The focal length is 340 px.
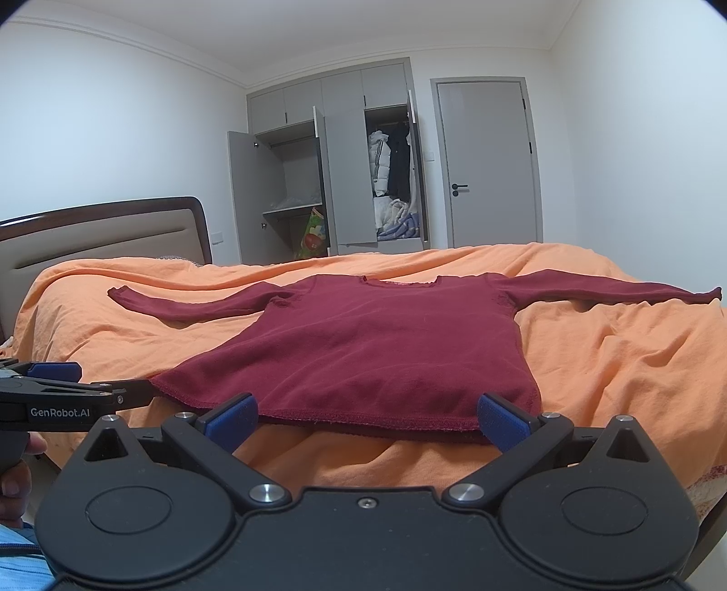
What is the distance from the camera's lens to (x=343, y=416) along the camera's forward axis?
0.251m

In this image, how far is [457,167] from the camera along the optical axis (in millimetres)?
2834

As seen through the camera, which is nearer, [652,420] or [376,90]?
[652,420]

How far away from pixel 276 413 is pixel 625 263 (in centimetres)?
241.9

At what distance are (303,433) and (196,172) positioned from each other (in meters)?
2.926

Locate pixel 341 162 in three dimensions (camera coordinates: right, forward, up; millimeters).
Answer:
(-286, 3010, 1423)

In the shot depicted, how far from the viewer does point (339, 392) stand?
270mm

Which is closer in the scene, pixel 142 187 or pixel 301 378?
pixel 301 378

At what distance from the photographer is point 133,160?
1.789 meters

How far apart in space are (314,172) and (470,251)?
3.218 meters

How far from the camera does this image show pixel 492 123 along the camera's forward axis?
8.566 feet

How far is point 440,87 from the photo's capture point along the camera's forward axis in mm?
2604

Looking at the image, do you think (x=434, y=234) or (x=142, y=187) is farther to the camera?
(x=434, y=234)

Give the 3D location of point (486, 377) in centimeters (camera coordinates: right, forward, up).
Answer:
(9.7, 26.9, -5.5)

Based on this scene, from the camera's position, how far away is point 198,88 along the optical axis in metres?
2.273

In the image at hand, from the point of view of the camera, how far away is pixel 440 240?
10.083ft

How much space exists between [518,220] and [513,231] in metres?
0.111
